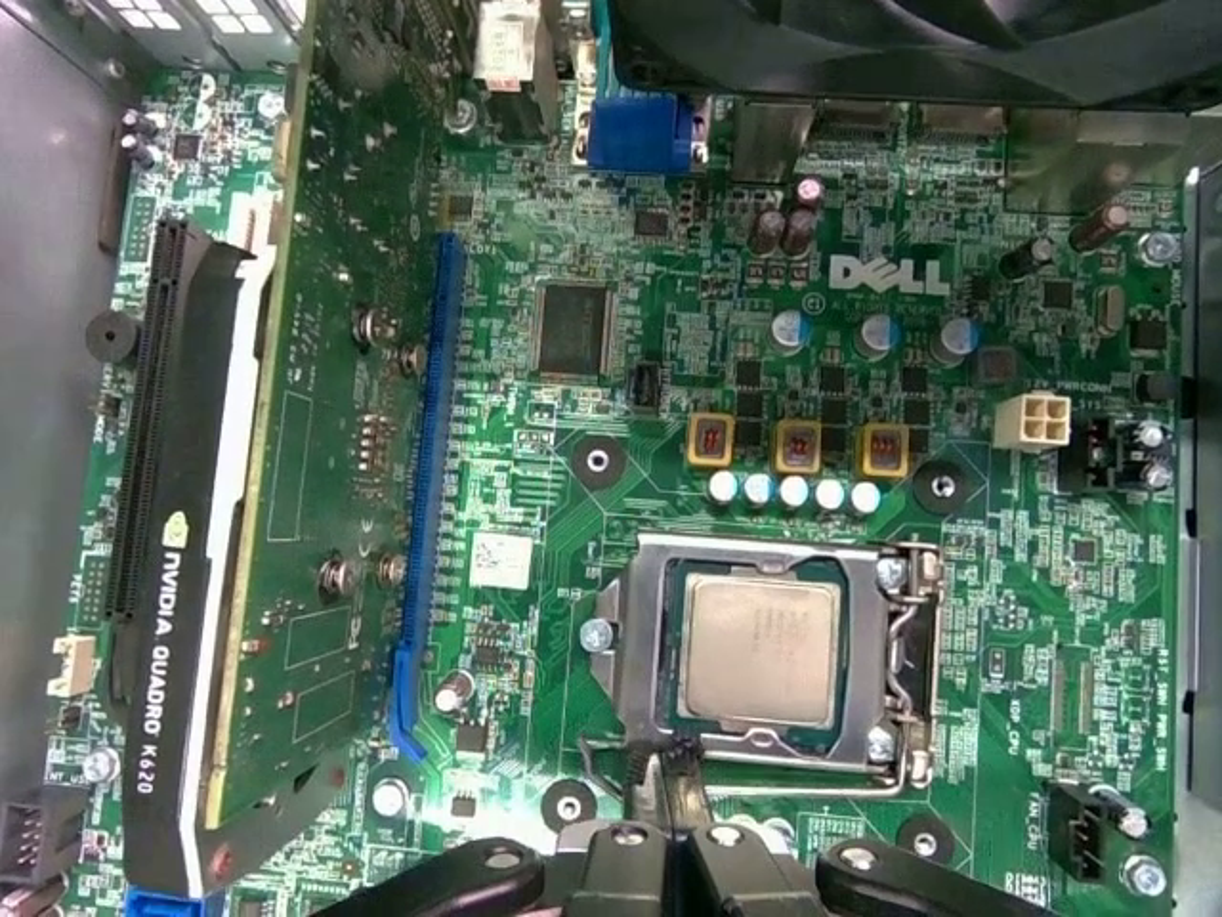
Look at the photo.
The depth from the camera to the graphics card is 10 cm.
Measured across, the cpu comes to 3 cm.
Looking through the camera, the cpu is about 16 cm away.
